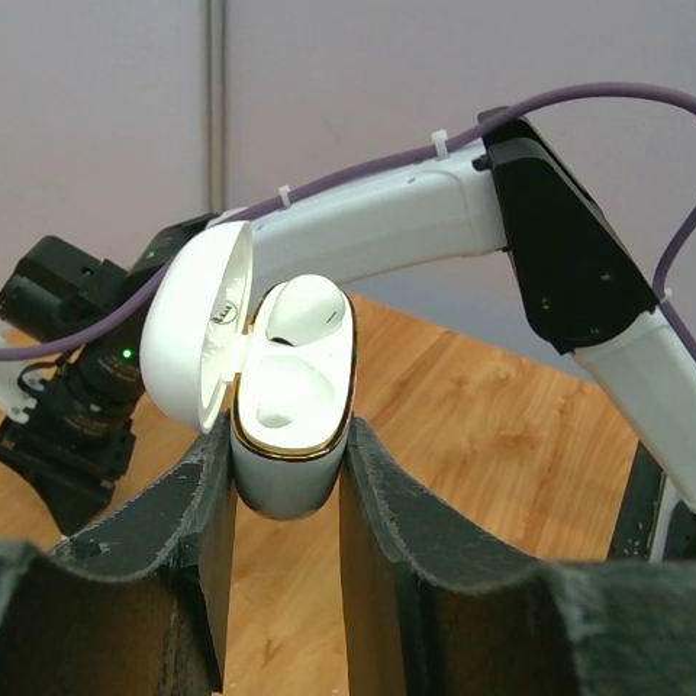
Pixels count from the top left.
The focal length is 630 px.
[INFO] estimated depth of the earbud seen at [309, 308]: 133 mm.
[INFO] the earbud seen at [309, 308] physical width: 14 mm.
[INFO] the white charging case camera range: 116 mm.
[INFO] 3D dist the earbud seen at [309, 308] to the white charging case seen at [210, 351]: 27 mm.
